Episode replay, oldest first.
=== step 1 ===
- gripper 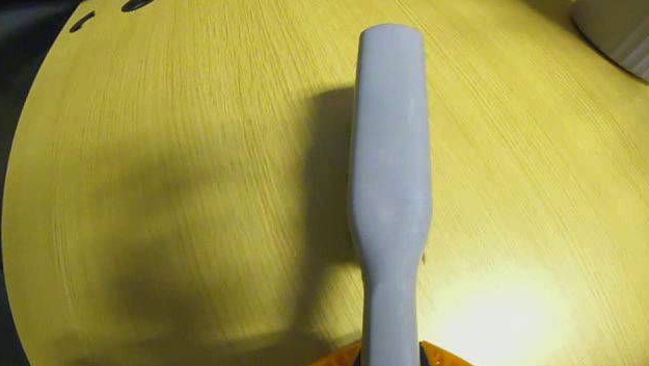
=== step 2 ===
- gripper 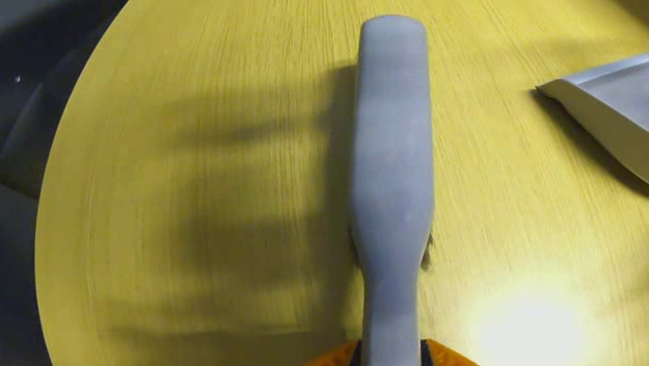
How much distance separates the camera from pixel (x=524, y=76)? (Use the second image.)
approx. 0.209 meters
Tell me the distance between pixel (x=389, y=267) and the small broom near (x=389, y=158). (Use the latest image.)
approx. 0.050 meters
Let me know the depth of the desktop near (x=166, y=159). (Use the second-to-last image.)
approx. 0.216 meters
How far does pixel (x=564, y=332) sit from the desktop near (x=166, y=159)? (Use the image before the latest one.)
approx. 0.308 meters
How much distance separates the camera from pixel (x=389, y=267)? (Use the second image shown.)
approx. 0.115 meters
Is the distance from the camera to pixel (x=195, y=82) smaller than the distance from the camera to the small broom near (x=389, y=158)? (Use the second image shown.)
no
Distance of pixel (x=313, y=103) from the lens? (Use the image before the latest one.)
approx. 0.236 meters
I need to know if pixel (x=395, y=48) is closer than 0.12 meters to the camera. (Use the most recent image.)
no
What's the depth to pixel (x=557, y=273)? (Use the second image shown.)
approx. 0.160 meters
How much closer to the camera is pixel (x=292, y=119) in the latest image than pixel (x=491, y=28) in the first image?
0.062 meters
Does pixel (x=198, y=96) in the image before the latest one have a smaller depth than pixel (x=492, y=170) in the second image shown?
no
